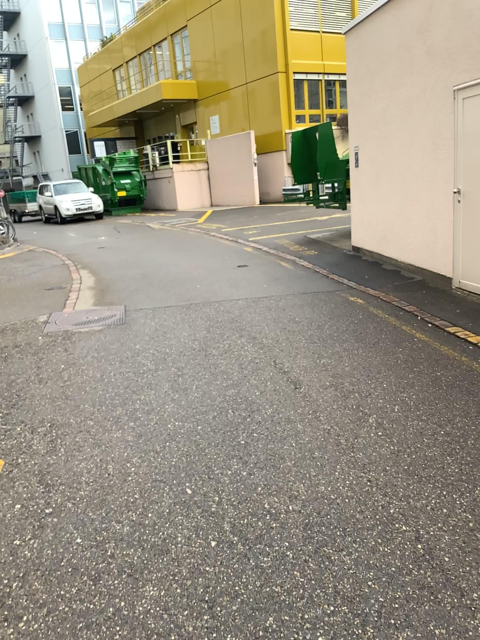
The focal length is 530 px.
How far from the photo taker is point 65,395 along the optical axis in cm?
383

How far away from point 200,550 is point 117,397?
5.63 ft

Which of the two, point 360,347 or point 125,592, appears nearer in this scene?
point 125,592

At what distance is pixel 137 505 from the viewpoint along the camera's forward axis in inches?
99.5

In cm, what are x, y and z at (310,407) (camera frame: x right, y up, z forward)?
(46, -61, 344)

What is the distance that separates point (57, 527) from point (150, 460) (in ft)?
2.05

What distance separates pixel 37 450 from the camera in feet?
10.1

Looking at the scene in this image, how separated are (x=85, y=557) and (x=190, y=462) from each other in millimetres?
783

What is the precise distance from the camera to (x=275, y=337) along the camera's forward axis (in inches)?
189

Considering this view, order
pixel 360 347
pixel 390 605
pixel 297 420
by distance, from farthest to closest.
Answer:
pixel 360 347, pixel 297 420, pixel 390 605

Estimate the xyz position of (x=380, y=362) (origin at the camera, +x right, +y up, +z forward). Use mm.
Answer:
(1096, -385, 4148)

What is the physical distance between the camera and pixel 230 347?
4.61 m

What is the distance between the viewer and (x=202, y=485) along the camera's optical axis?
266cm

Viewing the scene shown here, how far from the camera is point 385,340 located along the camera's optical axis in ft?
15.2

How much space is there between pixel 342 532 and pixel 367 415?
1134 millimetres

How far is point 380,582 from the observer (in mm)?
2000

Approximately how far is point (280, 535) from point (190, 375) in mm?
1933

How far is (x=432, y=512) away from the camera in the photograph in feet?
7.78

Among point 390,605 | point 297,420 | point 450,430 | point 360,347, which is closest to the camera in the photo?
point 390,605

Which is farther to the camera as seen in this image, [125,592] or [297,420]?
[297,420]

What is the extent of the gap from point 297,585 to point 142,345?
305 cm

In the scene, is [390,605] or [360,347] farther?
[360,347]

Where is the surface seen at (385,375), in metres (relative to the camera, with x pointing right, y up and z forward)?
(1.07, -0.45, 3.91)
